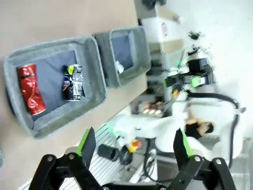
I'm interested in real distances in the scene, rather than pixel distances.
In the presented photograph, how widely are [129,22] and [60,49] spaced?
44.5 cm

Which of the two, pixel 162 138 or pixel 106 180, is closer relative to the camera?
pixel 162 138

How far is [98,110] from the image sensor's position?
1.861ft

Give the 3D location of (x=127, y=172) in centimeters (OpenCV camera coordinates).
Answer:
(-0.7, 58.7, 101.7)

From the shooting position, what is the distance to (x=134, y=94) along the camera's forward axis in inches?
30.82

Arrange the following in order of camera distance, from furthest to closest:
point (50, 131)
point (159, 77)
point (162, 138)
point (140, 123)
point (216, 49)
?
1. point (216, 49)
2. point (159, 77)
3. point (140, 123)
4. point (162, 138)
5. point (50, 131)

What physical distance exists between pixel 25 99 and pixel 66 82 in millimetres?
145

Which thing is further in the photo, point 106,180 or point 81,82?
point 106,180

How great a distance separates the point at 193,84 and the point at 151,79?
4.985 ft

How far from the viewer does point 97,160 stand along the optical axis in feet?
2.525

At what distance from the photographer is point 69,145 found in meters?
0.452

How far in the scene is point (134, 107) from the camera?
95.48 inches

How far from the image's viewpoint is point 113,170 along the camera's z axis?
904mm

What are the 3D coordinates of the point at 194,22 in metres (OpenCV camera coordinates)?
(1.368, -1.554, 2.485)

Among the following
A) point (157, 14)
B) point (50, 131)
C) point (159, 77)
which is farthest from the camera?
point (159, 77)

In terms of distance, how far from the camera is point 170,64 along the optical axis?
5.855ft

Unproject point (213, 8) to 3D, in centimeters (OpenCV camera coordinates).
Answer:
(169.3, -175.5, 212.1)

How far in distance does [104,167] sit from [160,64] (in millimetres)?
1326

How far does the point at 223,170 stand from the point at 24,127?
0.352m

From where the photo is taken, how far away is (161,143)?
0.655m

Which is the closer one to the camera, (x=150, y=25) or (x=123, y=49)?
(x=123, y=49)

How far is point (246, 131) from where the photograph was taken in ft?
8.520

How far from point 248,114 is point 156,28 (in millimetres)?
2885
